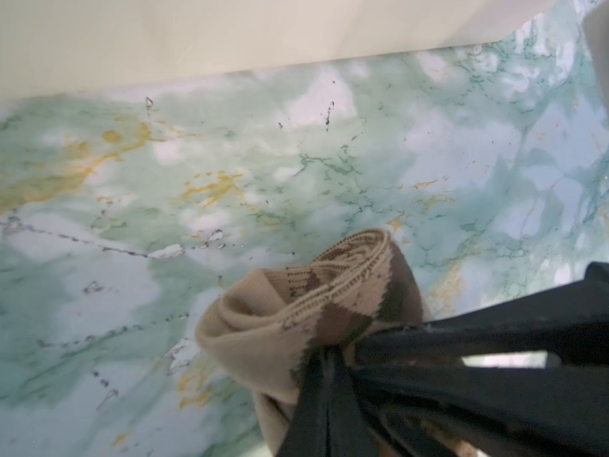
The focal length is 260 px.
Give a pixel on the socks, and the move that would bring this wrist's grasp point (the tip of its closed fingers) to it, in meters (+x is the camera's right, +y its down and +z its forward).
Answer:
(260, 340), offset (-0.019, -0.016, -0.024)

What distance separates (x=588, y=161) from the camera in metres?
0.20

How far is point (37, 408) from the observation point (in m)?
0.09

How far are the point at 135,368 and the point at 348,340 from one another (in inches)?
2.94

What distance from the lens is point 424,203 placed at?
13.9cm

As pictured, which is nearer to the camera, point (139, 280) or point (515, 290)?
point (139, 280)

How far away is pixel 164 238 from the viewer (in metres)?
0.10

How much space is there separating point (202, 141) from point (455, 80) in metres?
0.15

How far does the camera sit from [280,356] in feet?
0.25

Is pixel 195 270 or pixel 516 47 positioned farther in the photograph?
pixel 516 47

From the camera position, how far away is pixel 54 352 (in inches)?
3.57

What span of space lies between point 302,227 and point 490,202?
0.13 metres

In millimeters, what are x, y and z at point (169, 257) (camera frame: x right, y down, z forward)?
(-50, 10, 101)

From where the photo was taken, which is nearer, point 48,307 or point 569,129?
point 48,307

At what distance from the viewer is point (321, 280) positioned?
99 mm

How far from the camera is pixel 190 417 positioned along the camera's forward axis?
102mm

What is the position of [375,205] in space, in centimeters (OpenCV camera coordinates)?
(3.7, -1.2, 12.9)

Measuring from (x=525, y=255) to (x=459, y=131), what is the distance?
0.09 metres
